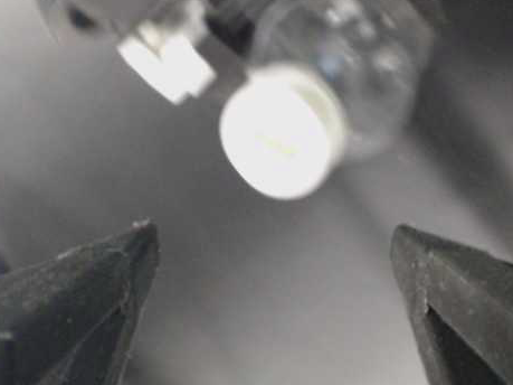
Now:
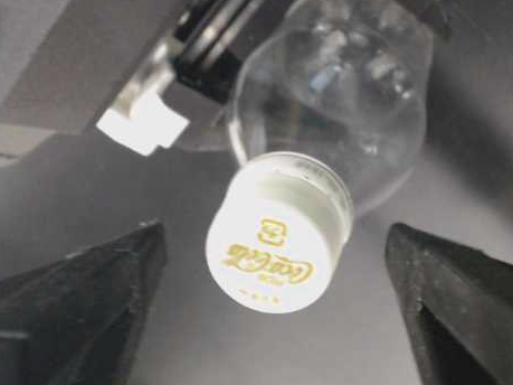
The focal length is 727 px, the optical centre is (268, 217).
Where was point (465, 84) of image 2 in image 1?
[455, 89]
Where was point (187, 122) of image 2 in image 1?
[213, 74]
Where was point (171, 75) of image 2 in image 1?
[206, 31]
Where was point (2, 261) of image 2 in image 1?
[21, 205]
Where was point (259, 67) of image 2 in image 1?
[282, 23]
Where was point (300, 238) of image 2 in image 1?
[298, 125]
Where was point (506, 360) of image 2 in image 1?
on the gripper
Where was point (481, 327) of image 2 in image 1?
on the gripper
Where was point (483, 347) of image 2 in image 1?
on the gripper
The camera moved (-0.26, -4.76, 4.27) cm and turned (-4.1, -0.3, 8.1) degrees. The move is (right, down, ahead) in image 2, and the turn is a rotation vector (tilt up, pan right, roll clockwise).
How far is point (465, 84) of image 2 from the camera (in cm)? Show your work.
In image 1: (455, 89)
Lens distortion: small
Corrected for the turn = (455, 89) rotated by (4.1, 0.3, -8.1) degrees = (438, 9)
Disparity in y = 9 - 84 = -75 px
Pixels from centre = 9 - 217 = -208 px
Depth = (focal length * move down - pixels from centre * move ahead) / disparity = (727 * (-4.76) - (-208) * 4.27) / (-75) = (-3460.52 - (-888.16)) / (-75) = -2572.36 / (-75) = 34.3 cm
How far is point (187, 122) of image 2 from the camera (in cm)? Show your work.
In image 1: (213, 74)
Lens distortion: small
Corrected for the turn = (213, 74) rotated by (4.1, 0.3, -8.1) degrees = (192, 28)
Disparity in y = 28 - 122 = -94 px
Pixels from centre = 28 - 217 = -189 px
Depth = (focal length * move down - pixels from centre * move ahead) / disparity = (727 * (-4.76) - (-189) * 4.27) / (-94) = (-3460.52 - (-807.03)) / (-94) = -2653.49 / (-94) = 28.2 cm
